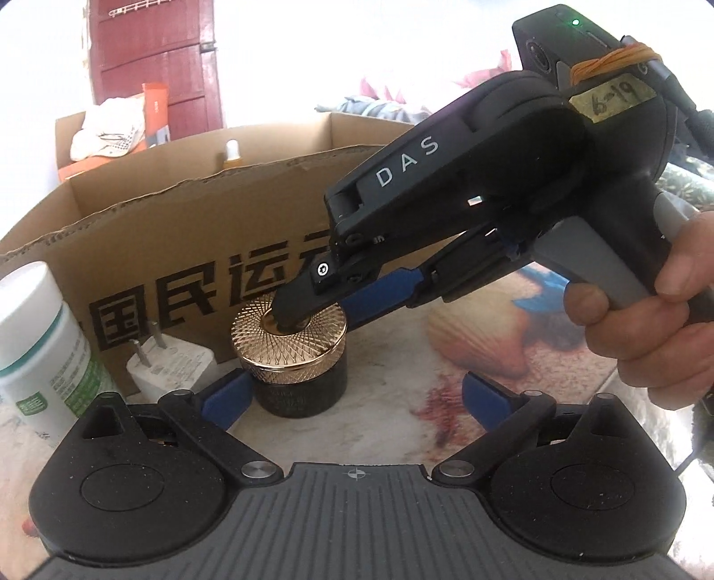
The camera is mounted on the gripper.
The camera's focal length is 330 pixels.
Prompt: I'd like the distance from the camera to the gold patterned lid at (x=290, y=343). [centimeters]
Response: 15.0 cm.

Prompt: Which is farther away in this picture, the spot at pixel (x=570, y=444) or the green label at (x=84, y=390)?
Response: The green label at (x=84, y=390).

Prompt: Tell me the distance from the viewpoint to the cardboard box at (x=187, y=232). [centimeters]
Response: 14.1 cm.

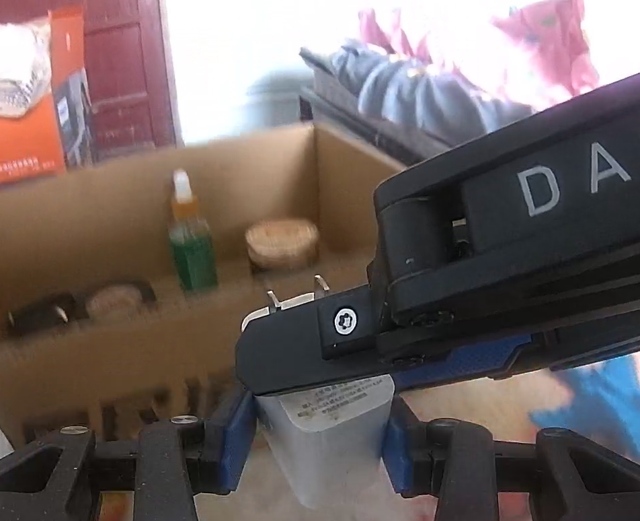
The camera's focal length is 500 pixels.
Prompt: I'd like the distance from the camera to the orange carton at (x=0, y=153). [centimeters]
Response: 114.3 cm.

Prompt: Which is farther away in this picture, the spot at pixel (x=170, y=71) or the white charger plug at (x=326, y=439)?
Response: The spot at pixel (x=170, y=71).

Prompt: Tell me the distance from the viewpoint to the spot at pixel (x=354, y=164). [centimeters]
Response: 37.8 cm.

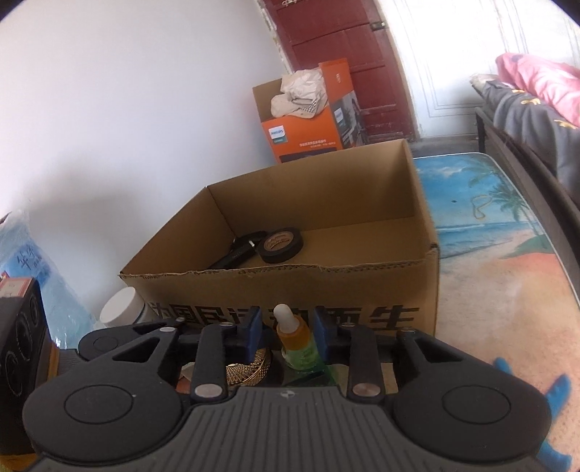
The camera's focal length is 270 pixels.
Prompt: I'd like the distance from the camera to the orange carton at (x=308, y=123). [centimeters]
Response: 125.3 cm.

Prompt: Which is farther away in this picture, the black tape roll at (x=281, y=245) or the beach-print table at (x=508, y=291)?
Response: The black tape roll.

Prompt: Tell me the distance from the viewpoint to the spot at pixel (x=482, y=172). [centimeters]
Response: 38.0 cm.

